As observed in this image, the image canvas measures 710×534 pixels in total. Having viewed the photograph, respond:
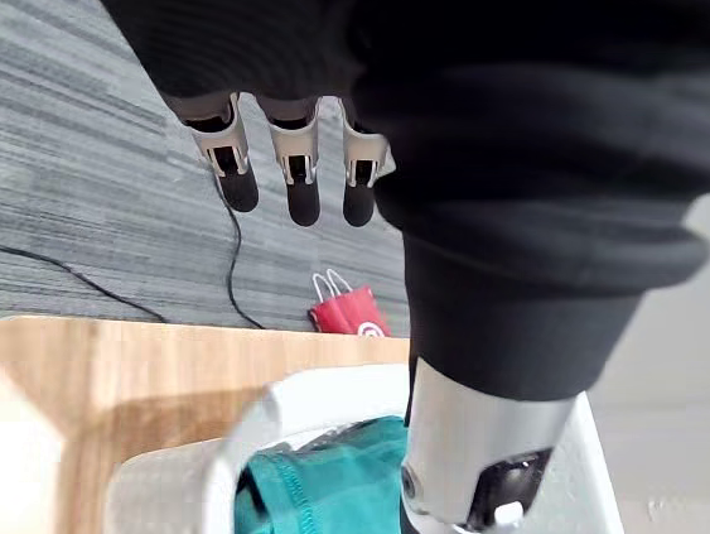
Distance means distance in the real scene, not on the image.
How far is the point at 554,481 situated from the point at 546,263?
188 millimetres

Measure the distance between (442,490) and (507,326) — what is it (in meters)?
0.038

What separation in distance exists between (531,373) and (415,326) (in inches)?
0.80

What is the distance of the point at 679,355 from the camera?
108.6 centimetres

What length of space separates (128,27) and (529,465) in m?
0.108

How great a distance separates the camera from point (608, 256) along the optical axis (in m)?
0.051

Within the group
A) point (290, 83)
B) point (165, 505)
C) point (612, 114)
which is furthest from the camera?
point (165, 505)

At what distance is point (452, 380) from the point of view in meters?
0.065

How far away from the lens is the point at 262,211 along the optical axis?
0.890 metres

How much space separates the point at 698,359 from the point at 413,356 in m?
1.413

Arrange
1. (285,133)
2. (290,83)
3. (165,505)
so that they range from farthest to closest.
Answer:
(285,133) > (165,505) > (290,83)

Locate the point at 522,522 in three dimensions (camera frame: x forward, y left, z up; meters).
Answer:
(0.185, -0.084, -0.127)

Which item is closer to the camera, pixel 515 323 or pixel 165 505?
pixel 515 323

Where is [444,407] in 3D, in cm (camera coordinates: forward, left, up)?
(6.7, -1.6, -2.5)

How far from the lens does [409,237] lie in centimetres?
6.1

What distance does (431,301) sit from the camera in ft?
0.198

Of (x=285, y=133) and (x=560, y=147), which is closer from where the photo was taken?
(x=560, y=147)

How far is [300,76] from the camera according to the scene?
73mm

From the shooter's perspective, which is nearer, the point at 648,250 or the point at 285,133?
the point at 648,250

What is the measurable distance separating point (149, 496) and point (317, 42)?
4.85 inches

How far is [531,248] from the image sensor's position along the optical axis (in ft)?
0.166

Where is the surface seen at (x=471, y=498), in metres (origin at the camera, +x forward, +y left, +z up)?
(0.070, -0.022, -0.044)

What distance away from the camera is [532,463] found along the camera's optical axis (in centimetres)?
6.9
